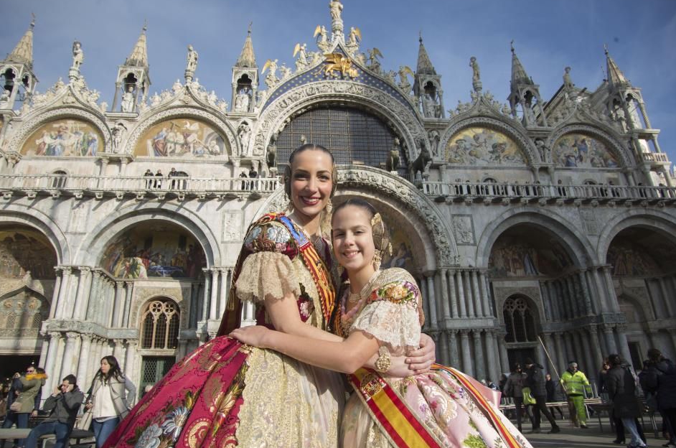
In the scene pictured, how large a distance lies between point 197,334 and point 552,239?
46.2ft

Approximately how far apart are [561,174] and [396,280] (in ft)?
68.0

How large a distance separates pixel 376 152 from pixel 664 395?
14.7 meters

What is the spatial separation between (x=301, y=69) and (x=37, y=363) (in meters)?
16.2

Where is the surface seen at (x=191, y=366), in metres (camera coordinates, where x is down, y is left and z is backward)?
(0.64, 0.65, -1.90)

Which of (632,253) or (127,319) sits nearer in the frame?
(127,319)

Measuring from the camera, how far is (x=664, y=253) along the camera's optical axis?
18499 mm

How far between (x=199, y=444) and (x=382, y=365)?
2.71ft

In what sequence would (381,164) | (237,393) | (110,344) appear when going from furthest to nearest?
(381,164)
(110,344)
(237,393)

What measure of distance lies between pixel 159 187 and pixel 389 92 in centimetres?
1124

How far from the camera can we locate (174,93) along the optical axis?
19138mm

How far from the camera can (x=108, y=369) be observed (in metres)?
6.32

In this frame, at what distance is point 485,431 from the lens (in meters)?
1.90

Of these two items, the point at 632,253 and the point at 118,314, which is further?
the point at 632,253

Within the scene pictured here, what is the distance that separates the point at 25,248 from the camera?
16.2 m

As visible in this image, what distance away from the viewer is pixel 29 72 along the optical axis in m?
19.2

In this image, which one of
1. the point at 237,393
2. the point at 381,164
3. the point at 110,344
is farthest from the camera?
the point at 381,164

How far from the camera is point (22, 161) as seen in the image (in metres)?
17.6

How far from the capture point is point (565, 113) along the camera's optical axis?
2104 cm

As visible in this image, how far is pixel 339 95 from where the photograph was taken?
793 inches

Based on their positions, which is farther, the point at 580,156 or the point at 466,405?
the point at 580,156

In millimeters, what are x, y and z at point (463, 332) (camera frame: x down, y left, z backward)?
(3791, -4389, -14936)

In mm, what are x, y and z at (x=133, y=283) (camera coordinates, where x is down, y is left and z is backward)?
(2289, 7825, -16317)
